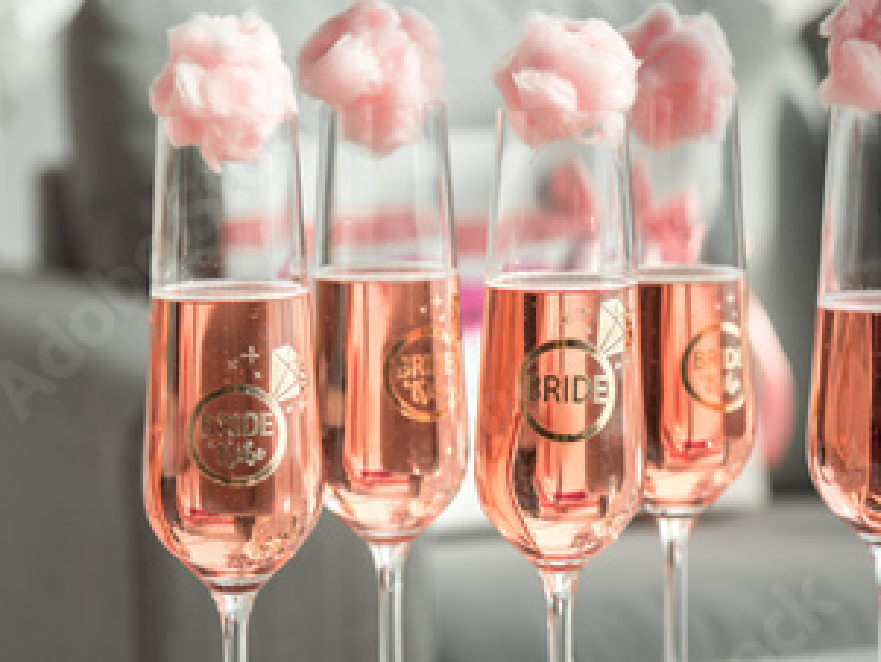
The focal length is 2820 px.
In this image, the depth of the pink sparkling wine at (232, 429) is roughly 34.7 inches.
The point at (168, 452) appears at a camera distance of 34.8 inches.
Of the point at (112, 590) and the point at (259, 156), the one sitting further away is the point at (112, 590).
Relative to the camera, the point at (537, 89) sits at a depth of 34.8 inches.
The pink sparkling wine at (232, 429) and the point at (259, 156) sit about 3.4 inches from each other.
The distance from the point at (168, 452) to the point at (112, 590) is 27.4 inches.
